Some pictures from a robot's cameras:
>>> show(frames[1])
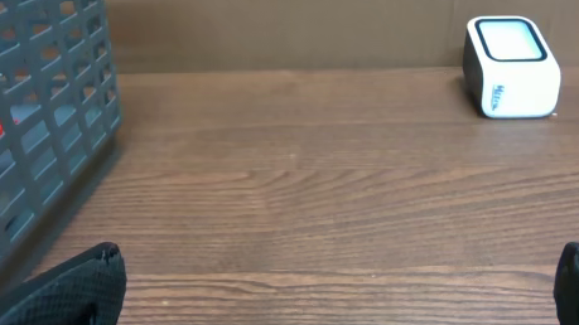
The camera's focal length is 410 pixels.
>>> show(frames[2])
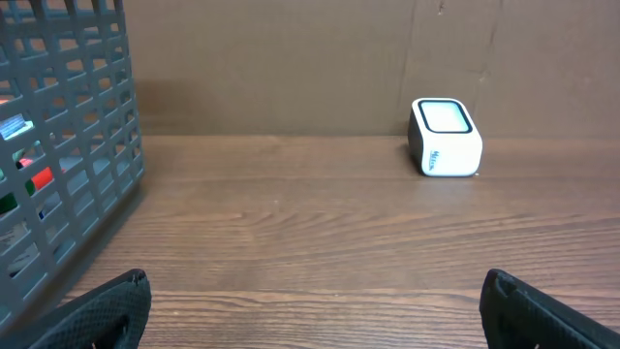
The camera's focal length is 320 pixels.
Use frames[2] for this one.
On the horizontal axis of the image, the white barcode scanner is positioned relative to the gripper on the right.
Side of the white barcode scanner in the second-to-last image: right.
